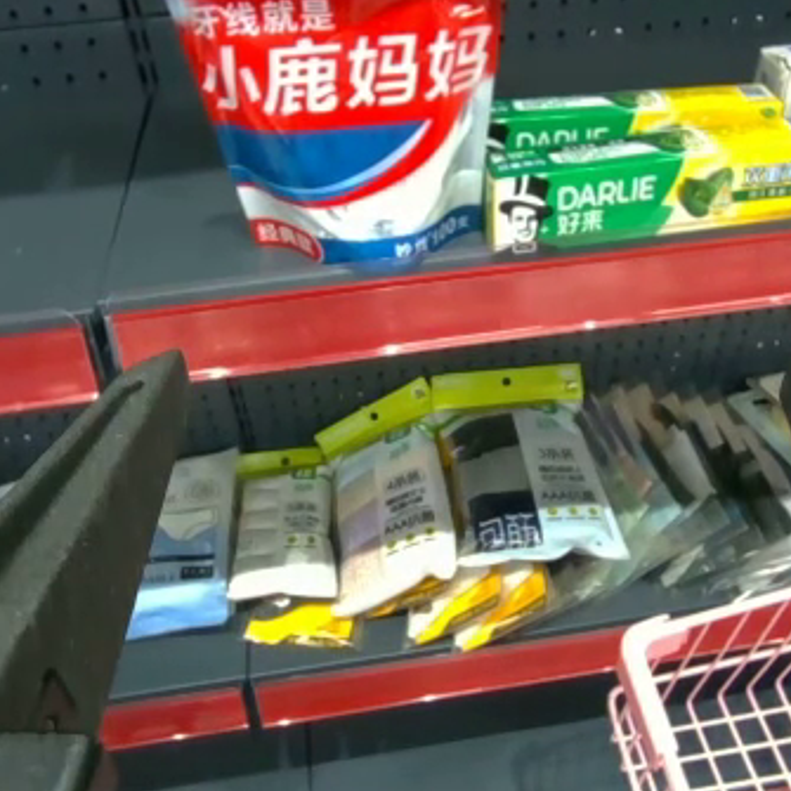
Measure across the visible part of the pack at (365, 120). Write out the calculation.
Physical size ≈ 13.1 cm
Edges: (213, 120), (487, 120)
Size in pixels = 487 - 213 = 274 px
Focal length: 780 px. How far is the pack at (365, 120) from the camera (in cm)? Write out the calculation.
Depth = focal length * physical size / size in pixels = 780 * 13.1 / 274 = 37.3 cm
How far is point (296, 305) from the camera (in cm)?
39.9
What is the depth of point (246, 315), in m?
0.396
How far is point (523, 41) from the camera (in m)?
0.630
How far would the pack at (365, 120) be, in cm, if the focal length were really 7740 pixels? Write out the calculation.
Depth = focal length * physical size / size in pixels = 7740 * 13.1 / 274 = 370.1 cm
